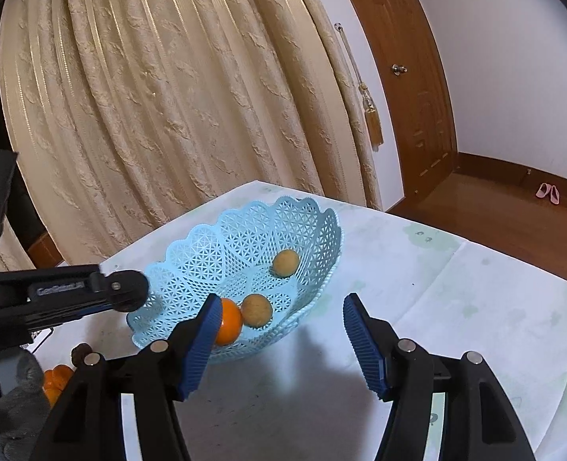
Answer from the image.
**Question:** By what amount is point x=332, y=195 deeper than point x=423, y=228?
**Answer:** approx. 727 millimeters

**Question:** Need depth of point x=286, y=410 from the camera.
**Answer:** approx. 129 millimeters

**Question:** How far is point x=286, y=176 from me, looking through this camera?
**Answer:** approx. 878 millimeters

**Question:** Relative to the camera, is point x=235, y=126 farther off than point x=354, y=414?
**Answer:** yes

